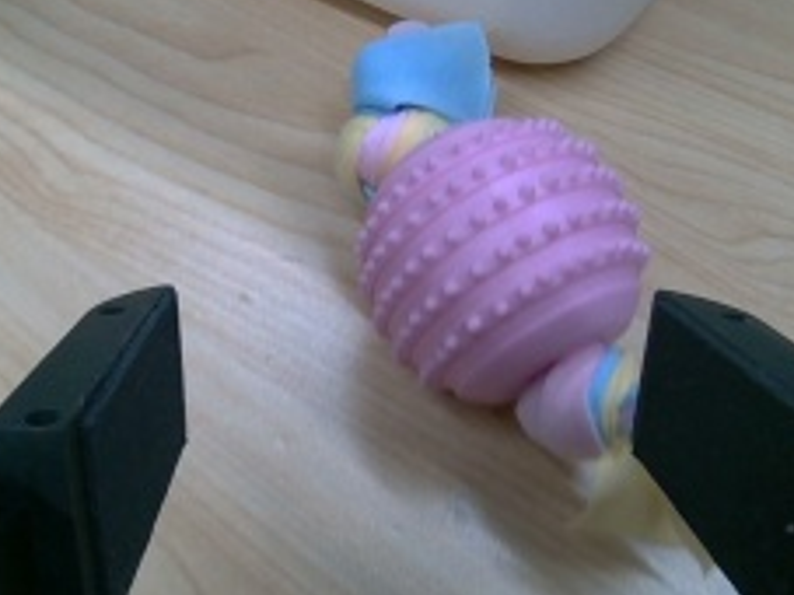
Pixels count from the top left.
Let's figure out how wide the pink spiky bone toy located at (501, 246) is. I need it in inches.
2.1 inches
